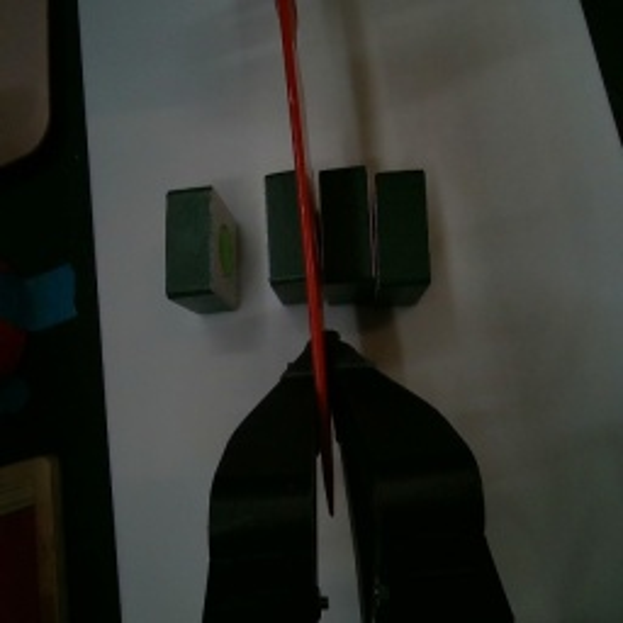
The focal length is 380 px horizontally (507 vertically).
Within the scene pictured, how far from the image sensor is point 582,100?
0.173m

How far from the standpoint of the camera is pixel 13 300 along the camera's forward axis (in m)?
0.191

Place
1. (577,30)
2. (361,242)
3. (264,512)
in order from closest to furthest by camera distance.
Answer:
(264,512) → (361,242) → (577,30)

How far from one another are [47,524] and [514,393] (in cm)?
22.1

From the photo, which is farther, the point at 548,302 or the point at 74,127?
the point at 74,127

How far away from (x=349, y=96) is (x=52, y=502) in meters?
0.207

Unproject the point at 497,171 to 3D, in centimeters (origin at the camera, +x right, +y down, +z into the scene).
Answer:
(8.5, -5.0, 17.5)

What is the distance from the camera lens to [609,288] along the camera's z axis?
0.165 metres

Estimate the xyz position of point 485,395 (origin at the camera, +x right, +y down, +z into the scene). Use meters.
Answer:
(0.076, 0.027, 0.167)

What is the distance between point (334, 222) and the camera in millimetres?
148

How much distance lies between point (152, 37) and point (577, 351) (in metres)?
0.242

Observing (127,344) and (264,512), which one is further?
(127,344)

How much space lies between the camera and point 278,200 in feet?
0.493

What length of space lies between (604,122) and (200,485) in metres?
0.224

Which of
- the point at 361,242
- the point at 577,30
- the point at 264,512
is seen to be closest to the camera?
the point at 264,512

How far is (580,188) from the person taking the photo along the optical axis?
17.0 centimetres

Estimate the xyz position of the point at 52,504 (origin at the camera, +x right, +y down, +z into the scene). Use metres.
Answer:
(-0.126, 0.069, 0.182)

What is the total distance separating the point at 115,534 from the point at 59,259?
11.1cm

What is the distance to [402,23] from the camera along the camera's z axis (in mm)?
188

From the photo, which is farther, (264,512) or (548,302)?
(548,302)

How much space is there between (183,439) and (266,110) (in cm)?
12.9

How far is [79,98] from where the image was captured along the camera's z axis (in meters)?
0.209

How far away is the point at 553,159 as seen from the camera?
0.172 metres
